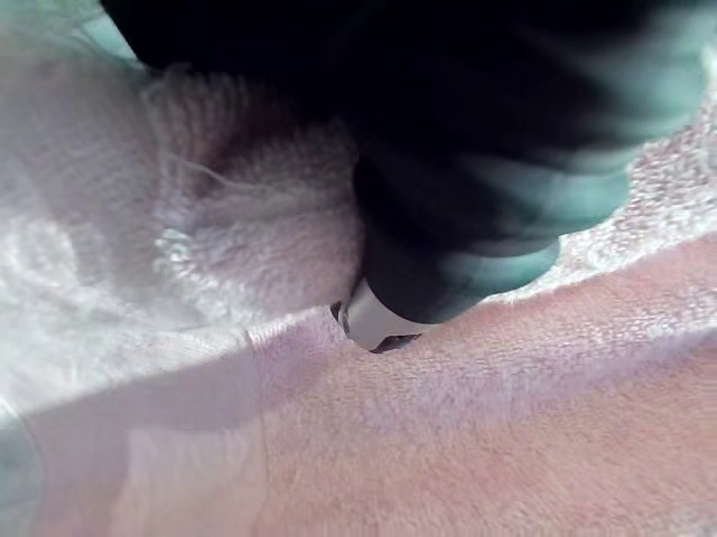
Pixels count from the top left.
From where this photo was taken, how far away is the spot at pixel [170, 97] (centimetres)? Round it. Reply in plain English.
It's 7 centimetres away.
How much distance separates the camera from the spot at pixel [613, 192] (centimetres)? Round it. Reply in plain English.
I'd estimate 5 centimetres.
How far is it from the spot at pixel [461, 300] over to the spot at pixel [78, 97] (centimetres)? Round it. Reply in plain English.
roughly 9 centimetres
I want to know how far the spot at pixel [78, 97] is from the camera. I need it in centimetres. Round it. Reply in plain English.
It's 7 centimetres away.
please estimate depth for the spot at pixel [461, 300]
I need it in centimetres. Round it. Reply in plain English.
Its depth is about 6 centimetres.
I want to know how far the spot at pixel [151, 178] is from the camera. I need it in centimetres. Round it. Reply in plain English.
Close to 8 centimetres.
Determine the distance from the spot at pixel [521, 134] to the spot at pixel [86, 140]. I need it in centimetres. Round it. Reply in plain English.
Close to 10 centimetres.
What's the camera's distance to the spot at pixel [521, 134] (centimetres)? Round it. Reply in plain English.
Approximately 7 centimetres.
